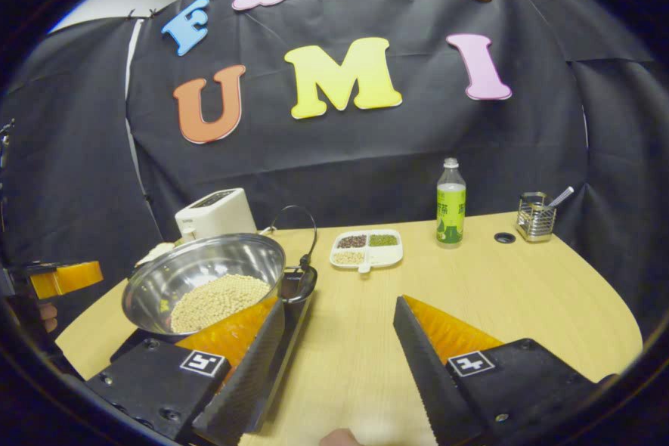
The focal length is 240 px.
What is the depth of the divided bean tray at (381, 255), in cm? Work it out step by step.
Physical span: about 15.8 cm
Edge pixels: (330, 254), (402, 247)
Span in pixels = sqrt((402 - 330)^2 + (254 - 247)^2) = 72 px
Distance from the camera = focal length * physical span / span in pixels = 240 * 15.8 / 72 = 52.7 cm
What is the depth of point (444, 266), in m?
0.439
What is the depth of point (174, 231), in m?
0.838
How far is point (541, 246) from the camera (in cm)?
40.6
